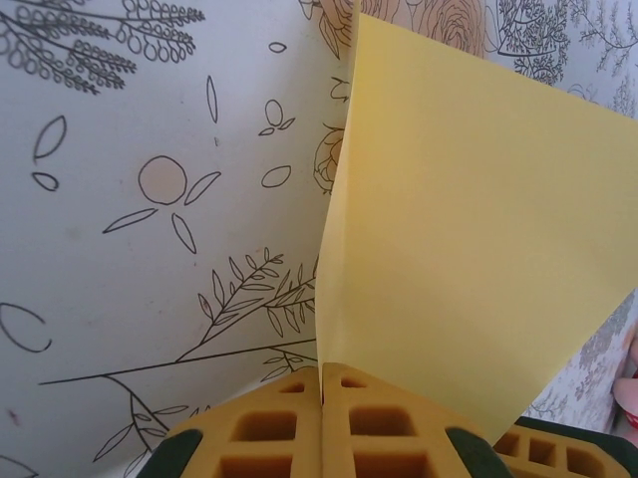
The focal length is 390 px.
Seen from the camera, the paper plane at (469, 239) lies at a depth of 102 mm.
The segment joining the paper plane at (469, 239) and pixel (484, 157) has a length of 21 mm.
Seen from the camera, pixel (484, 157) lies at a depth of 97 mm.
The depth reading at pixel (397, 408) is 70 mm.
